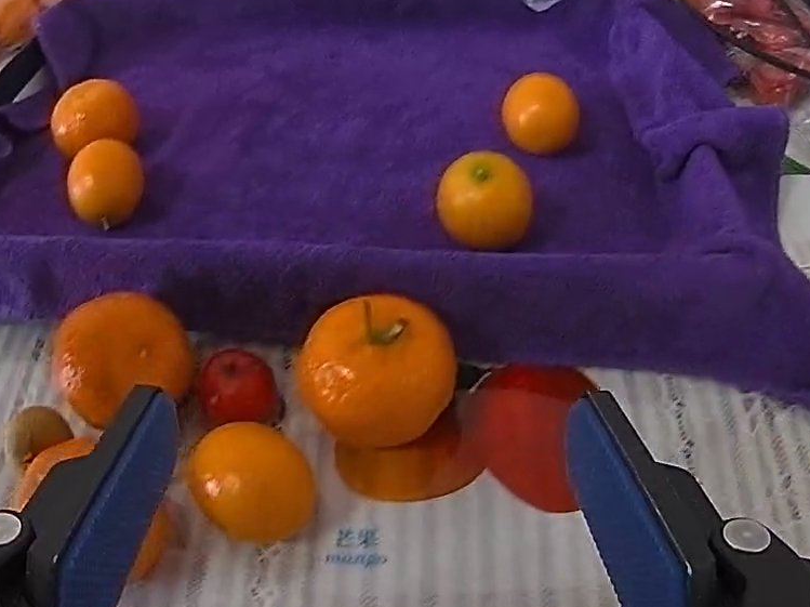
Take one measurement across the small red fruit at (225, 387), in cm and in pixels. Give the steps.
Actual size ≈ 2.5 cm
Endpoints: (193, 389), (277, 386)
Apparent size = √((277 − 193)² + (389 − 386)²) = 84 px
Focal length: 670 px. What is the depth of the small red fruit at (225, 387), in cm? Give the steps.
Distance = focal length × actual size / apparent size = 670 × 2.5 / 84 = 19.9 cm
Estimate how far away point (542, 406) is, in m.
0.193
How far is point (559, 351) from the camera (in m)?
0.196
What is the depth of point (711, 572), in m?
0.065
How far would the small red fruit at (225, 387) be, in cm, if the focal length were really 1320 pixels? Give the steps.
Distance = focal length × actual size / apparent size = 1320 × 2.5 / 84 = 39.3 cm
